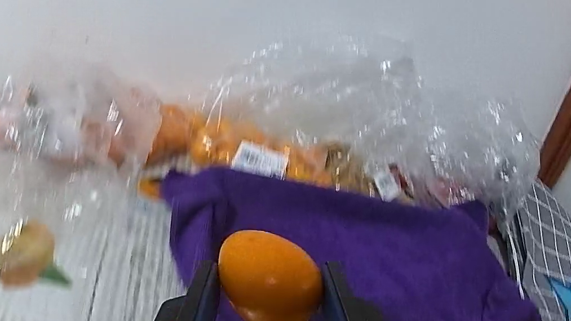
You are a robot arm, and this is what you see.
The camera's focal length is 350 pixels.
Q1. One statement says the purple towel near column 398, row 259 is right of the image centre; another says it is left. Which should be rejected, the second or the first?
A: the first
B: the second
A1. B

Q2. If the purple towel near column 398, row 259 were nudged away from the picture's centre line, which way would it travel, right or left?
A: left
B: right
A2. B

